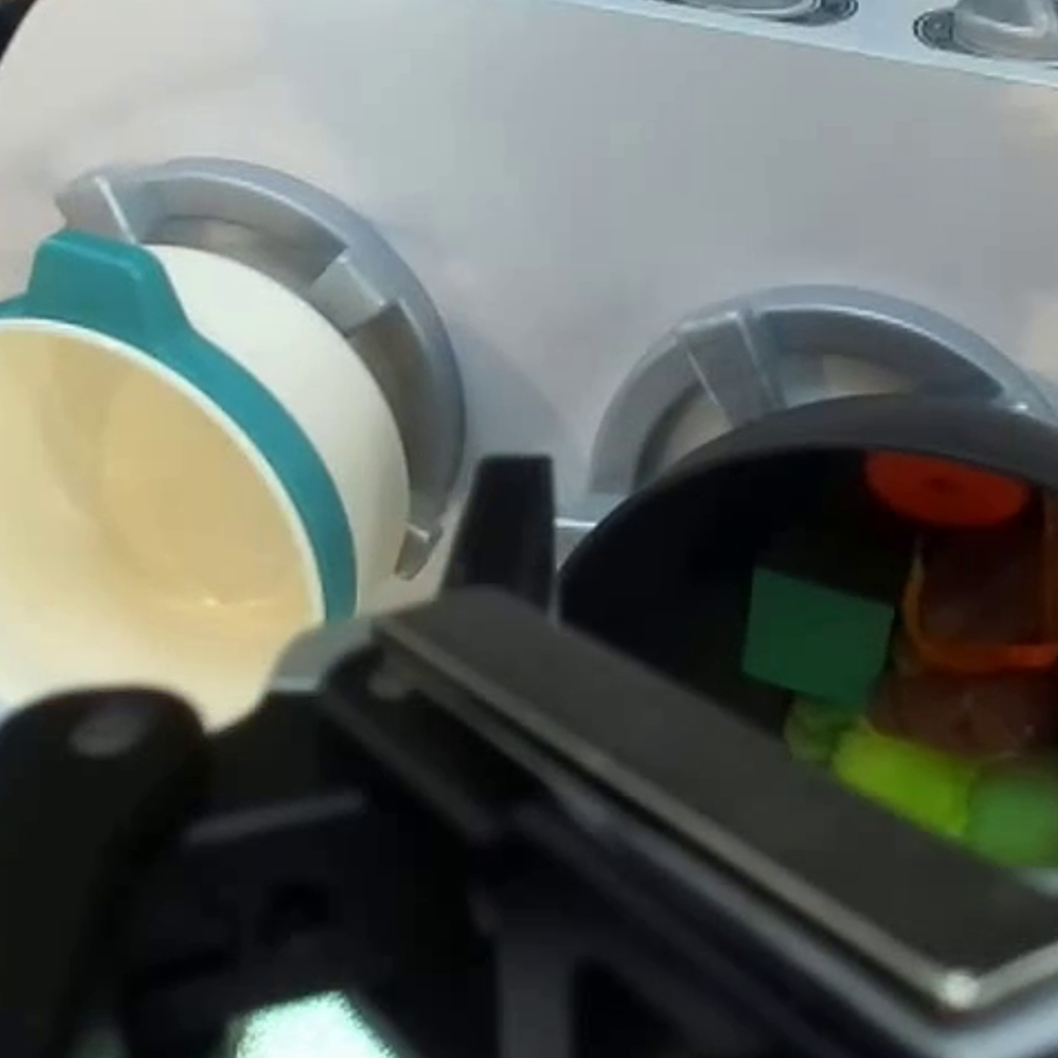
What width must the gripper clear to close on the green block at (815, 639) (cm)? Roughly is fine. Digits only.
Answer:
3
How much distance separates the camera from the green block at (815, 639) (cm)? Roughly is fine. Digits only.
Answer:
38
